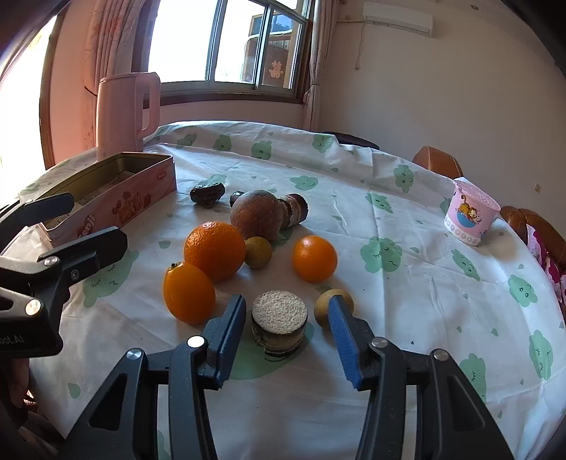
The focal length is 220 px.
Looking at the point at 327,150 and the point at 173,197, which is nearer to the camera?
the point at 173,197

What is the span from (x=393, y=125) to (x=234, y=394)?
8.415 feet

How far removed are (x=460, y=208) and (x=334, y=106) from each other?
2.43 meters

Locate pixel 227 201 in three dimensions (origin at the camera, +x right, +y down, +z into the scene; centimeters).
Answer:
(-7.3, -5.3, 26.3)

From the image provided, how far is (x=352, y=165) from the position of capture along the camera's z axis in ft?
1.23

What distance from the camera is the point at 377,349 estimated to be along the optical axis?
70mm

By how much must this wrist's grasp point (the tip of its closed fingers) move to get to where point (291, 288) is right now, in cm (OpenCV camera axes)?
(0.4, -0.1, 3.8)

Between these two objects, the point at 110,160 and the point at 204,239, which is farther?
the point at 110,160

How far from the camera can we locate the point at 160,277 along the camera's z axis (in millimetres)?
154

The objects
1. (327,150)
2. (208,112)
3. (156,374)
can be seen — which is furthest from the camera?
(208,112)

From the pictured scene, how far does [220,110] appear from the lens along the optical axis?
4.325ft

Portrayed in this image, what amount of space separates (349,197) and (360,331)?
267 mm

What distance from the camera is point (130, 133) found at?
0.37m

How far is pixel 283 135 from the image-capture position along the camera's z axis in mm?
413

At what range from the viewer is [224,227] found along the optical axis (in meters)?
0.15

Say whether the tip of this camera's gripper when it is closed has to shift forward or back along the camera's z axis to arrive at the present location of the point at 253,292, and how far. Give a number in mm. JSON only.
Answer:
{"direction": "forward", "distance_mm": 30}

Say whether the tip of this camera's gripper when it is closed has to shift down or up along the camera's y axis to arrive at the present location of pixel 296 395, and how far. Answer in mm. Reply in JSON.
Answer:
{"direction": "down", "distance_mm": 48}

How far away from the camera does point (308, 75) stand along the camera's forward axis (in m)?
1.81

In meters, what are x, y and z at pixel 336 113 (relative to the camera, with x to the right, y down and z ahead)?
(0.595, -1.523, 2.152)

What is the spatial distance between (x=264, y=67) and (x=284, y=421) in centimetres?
224.1

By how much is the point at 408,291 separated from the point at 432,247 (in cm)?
11.7

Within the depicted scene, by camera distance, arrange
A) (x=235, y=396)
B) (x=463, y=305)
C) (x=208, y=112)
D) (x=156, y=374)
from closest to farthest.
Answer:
1. (x=156, y=374)
2. (x=235, y=396)
3. (x=463, y=305)
4. (x=208, y=112)

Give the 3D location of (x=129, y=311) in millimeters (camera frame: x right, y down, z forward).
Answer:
(-113, 49, 122)

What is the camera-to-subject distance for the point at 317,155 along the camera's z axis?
1.287 feet

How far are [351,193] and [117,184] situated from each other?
0.33 meters

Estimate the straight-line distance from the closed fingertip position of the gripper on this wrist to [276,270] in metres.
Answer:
0.06

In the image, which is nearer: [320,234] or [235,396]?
[235,396]
